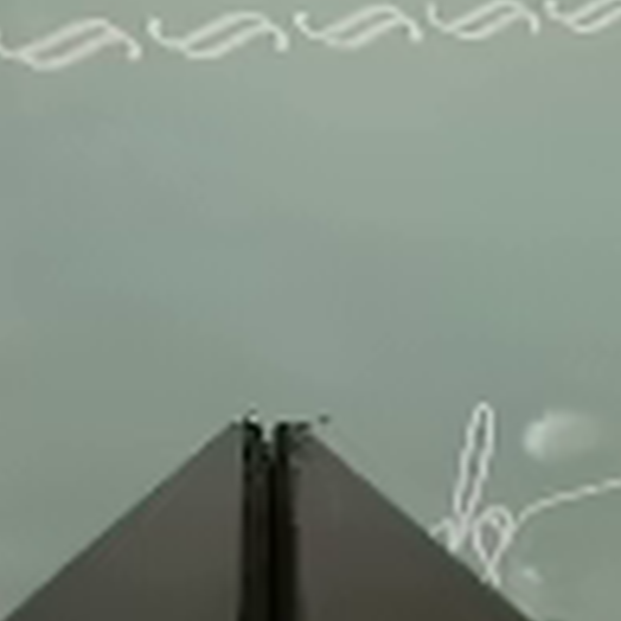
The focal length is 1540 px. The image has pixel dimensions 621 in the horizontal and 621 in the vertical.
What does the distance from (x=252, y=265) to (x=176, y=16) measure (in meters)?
0.05

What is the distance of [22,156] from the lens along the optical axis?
29.4 centimetres

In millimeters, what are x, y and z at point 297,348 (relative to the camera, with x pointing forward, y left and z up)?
(328, 3, -8)

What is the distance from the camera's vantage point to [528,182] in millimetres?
358

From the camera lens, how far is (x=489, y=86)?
35.1 centimetres

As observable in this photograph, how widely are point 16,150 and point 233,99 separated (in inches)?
1.92

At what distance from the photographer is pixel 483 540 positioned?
1.170ft

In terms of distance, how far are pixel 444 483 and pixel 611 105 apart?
100 millimetres

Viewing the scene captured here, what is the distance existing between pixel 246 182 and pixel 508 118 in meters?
0.07

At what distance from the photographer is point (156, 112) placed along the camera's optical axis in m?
0.31

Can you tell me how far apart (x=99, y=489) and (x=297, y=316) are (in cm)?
5.6

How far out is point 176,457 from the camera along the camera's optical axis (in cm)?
31.5

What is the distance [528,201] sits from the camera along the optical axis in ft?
1.18

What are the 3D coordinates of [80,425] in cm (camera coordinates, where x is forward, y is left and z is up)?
(30.4, 4.5, -2.3)

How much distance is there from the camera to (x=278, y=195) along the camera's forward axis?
32.4 centimetres

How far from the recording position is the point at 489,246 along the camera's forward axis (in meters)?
0.35

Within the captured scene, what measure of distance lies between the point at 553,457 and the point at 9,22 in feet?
0.54

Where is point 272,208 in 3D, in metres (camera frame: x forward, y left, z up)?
(0.323, 0.008, 0.022)
